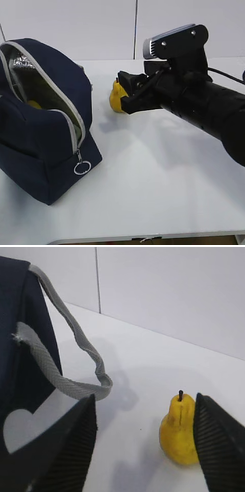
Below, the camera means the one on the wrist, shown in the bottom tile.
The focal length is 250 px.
What is the depth gap between the gripper fingertips and the pear at (179, 428), along the approach direction only?
5 inches.
In the wrist camera's image, what's the vertical gap between the pear at (179, 428) and the gripper's pointing direction?
4 inches down.
Relative to where the hand is now, is the pear at (179, 428) left or right?
Right.
